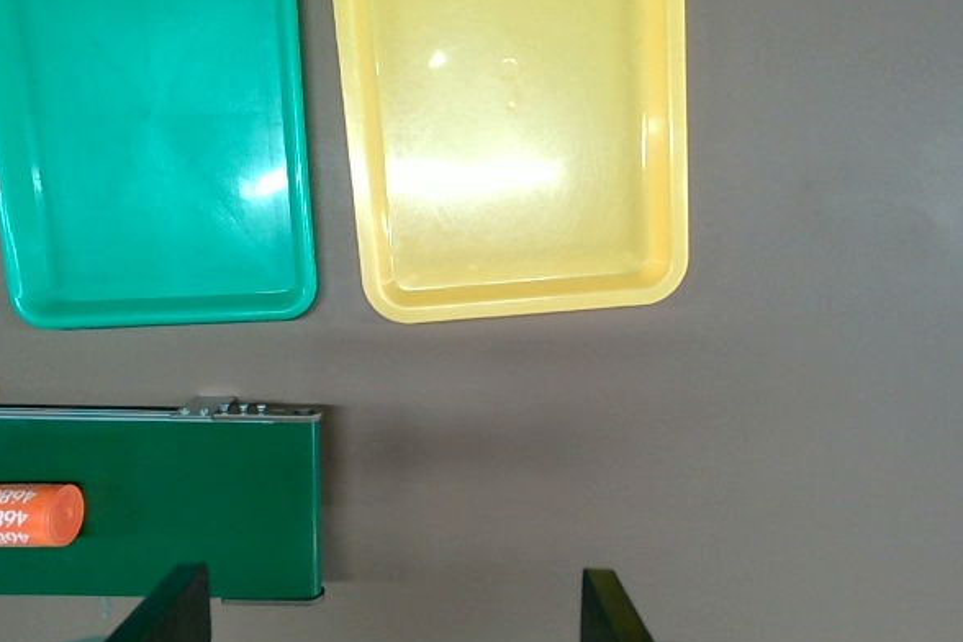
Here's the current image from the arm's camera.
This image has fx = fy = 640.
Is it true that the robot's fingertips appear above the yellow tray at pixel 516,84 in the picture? No.
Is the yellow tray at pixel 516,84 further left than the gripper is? No.
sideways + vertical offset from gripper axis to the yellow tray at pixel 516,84 Right: 7.4 cm; up: 23.5 cm.
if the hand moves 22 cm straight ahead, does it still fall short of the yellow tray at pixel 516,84 Yes.
